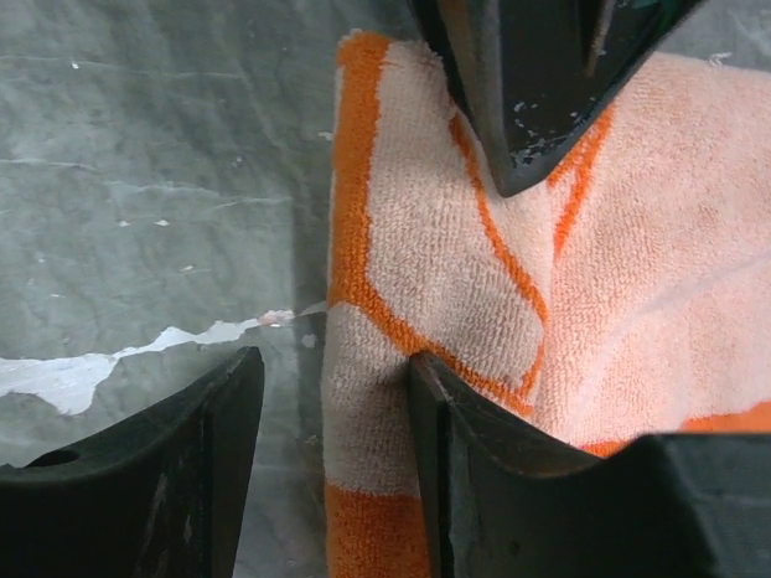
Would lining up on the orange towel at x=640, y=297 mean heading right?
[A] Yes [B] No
A
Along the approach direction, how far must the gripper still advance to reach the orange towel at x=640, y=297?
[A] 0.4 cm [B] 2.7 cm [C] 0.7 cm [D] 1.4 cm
B
